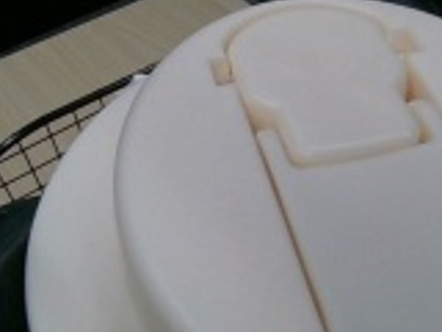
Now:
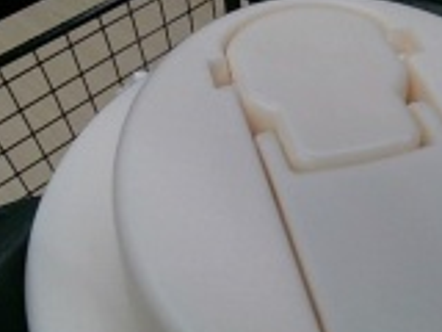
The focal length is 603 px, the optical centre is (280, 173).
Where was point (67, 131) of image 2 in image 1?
hidden
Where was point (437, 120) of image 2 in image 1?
moved
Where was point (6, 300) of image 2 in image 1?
on the gripper
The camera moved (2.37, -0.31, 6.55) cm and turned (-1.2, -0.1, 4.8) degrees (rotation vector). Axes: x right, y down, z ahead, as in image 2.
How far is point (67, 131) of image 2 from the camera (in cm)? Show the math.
In image 1: hidden, so can't triangulate
Depth by eye ≈ 40.1 cm
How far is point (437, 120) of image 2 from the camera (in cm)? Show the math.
In image 1: it moved, so can't triangulate
Depth by eye ≈ 7.5 cm
